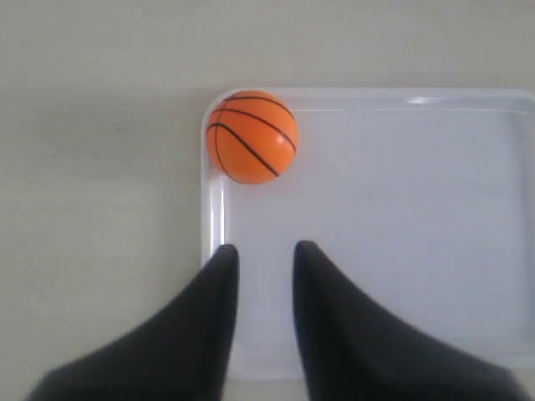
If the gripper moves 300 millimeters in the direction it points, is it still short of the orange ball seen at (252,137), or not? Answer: No.
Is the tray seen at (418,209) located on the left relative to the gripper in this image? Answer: No.
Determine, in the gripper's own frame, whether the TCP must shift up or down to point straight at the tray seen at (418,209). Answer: down
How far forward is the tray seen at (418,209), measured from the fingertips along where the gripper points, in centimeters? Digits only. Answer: 17.5
